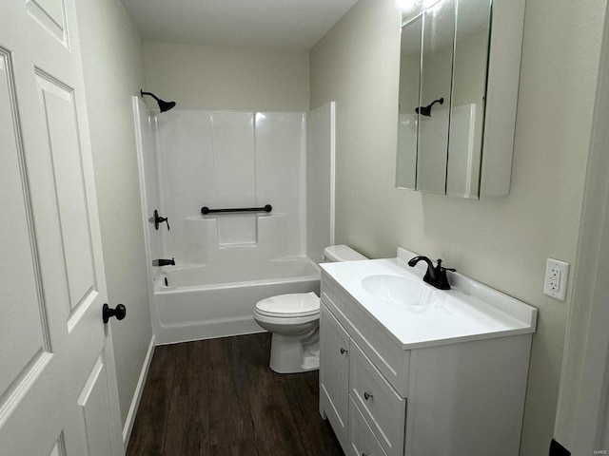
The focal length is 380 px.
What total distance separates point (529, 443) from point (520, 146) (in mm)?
1003

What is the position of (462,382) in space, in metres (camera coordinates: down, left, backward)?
(0.49, -0.51, -1.20)

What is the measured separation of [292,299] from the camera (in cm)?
260

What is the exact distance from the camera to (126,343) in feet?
6.46

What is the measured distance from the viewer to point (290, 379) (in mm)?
2451

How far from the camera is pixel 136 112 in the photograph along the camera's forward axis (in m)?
2.58

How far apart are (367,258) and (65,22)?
1923 mm

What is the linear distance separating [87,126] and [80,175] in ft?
0.62

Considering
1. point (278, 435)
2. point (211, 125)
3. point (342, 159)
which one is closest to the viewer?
point (278, 435)

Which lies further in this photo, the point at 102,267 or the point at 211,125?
the point at 211,125

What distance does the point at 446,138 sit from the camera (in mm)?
1526

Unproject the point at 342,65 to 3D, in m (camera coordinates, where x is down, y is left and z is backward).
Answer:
(-1.17, -0.27, -2.71)

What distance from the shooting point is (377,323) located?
129 centimetres

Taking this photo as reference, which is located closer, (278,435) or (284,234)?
(278,435)

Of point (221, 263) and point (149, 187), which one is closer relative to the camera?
point (149, 187)

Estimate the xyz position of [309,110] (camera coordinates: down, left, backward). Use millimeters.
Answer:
(-1121, -50, -3592)

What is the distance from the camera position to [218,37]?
3.03 metres

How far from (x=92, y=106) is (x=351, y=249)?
1.73m

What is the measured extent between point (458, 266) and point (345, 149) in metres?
1.38

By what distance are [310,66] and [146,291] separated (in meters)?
2.42

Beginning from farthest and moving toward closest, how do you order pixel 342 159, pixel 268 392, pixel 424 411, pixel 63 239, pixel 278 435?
pixel 342 159 → pixel 268 392 → pixel 278 435 → pixel 424 411 → pixel 63 239

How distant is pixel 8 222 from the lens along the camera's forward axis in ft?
2.15

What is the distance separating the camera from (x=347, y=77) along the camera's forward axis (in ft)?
8.58
